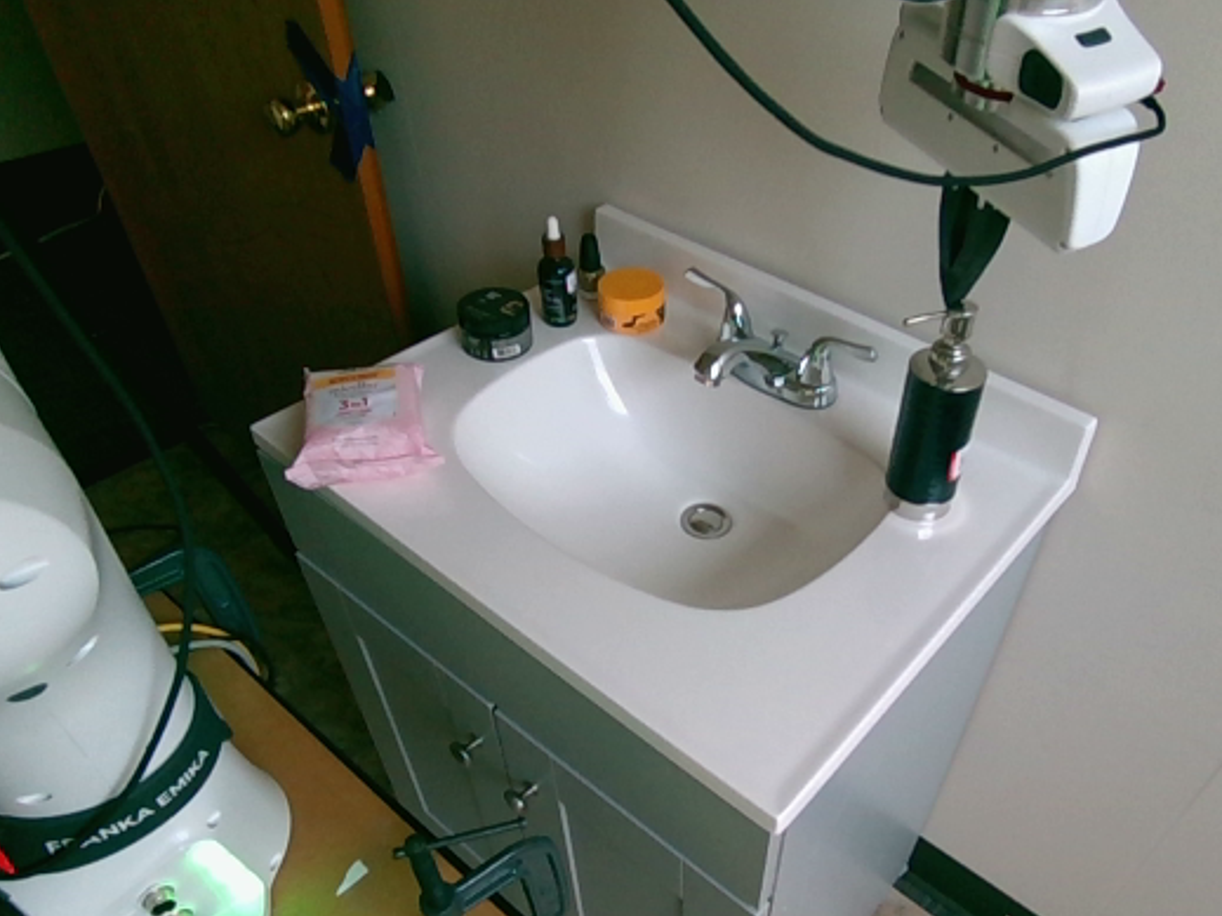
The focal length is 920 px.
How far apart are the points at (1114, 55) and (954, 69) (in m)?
0.111
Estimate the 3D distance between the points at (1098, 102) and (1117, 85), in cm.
1.2
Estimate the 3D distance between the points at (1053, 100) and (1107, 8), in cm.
6.2
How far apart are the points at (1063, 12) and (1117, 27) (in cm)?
3.3
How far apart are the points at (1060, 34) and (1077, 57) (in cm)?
1.8
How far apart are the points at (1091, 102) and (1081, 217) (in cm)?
6.3
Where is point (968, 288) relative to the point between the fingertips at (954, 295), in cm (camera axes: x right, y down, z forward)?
0.7, -0.1, -1.4
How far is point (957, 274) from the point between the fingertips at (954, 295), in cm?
3.0
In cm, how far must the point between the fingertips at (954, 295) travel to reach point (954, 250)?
4.2
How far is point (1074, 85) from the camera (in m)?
0.481
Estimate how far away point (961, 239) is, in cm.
63.3
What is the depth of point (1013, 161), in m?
0.555
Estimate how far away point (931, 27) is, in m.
0.575
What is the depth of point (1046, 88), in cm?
49.6
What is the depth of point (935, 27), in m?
0.571
